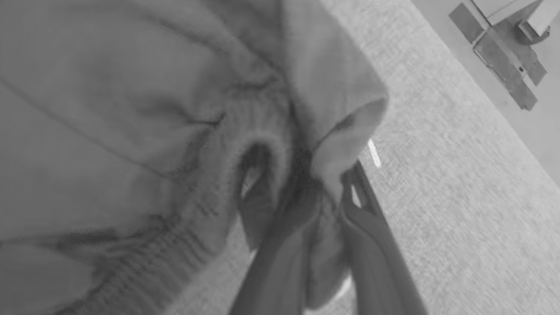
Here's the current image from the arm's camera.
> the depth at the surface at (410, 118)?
167 millimeters
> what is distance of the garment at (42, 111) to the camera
110 millimeters
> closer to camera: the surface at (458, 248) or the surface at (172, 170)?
The surface at (172, 170)
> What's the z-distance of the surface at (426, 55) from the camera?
178 millimeters
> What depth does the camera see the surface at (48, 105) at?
110 millimeters
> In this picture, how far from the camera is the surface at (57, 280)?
109 millimeters
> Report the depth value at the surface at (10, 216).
107 millimeters
